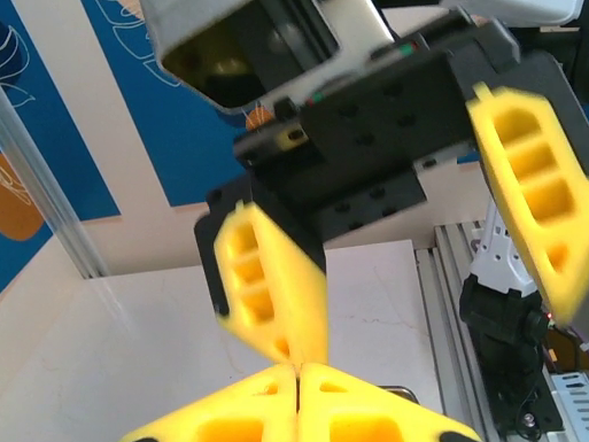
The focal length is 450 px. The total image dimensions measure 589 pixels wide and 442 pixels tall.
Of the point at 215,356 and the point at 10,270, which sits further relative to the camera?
the point at 10,270

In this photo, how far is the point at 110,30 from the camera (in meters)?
0.710

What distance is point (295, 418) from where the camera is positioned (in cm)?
7.1

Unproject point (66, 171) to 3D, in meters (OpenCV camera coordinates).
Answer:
(-0.444, -0.096, 0.870)

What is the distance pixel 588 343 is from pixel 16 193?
955 mm

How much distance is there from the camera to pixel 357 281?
0.776m

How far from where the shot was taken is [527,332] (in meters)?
0.483

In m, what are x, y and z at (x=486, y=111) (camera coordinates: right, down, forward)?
(0.054, -0.031, 0.127)

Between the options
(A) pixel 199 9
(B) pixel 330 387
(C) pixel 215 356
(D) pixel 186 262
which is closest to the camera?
(B) pixel 330 387

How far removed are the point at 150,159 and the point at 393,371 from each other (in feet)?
1.835

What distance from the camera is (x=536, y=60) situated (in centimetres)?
12.6

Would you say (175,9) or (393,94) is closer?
(175,9)

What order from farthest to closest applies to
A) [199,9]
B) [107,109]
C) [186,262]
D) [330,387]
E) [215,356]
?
[186,262] → [107,109] → [215,356] → [199,9] → [330,387]

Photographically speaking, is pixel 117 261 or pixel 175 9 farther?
pixel 117 261

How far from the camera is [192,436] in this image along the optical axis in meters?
0.068

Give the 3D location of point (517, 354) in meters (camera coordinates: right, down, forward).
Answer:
(0.257, 0.154, 0.519)

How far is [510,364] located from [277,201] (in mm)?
477

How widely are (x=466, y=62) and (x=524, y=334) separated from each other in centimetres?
43.8

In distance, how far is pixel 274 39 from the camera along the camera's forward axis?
0.390 feet

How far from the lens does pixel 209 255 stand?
156mm

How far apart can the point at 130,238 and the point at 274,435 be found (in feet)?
3.106

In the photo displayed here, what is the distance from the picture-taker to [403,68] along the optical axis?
0.461 ft

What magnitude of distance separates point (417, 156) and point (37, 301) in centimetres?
88.2
